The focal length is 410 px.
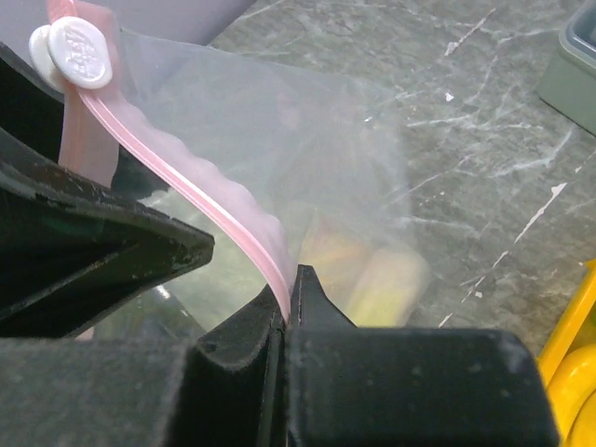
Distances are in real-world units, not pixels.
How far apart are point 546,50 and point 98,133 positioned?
589 millimetres

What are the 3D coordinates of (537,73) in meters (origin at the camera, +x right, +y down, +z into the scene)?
(0.317, -0.199, 0.518)

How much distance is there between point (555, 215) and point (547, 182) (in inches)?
1.69

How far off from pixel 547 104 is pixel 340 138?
0.269m

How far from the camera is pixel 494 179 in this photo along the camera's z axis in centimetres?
48.9

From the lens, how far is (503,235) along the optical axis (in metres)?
0.469

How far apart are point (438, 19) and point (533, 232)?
12.80 inches

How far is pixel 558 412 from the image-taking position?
1.195 ft

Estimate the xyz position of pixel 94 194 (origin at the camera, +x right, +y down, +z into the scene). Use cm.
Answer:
(-5.5, -0.8, 11.0)

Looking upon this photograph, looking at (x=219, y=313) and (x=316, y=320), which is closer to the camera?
(x=316, y=320)

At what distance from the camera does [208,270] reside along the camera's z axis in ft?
1.676

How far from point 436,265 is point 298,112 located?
270 millimetres

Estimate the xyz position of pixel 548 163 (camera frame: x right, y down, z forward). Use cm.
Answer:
(31.0, -7.4, 48.4)

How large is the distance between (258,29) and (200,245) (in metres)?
0.541

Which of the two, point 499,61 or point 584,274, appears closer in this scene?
point 584,274

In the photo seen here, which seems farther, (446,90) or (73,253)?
(446,90)

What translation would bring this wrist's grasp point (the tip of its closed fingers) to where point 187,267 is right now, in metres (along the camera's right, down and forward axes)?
(-0.041, -0.001, 0.004)

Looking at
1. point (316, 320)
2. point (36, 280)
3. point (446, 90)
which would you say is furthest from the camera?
point (446, 90)

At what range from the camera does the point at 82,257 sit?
4.82 inches

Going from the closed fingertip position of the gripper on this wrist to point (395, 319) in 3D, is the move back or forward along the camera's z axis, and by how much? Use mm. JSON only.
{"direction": "forward", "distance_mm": 306}

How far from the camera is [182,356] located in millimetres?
34

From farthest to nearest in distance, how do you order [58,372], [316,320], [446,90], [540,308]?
[446,90] → [540,308] → [316,320] → [58,372]

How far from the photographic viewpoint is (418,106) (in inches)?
20.85

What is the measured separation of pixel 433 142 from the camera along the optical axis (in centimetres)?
51.3

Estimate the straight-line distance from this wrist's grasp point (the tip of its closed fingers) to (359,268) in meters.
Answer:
0.339

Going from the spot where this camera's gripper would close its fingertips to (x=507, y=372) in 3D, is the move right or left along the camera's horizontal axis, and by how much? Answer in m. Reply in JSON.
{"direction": "right", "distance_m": 0.017}

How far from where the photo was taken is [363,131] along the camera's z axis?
20.88 inches
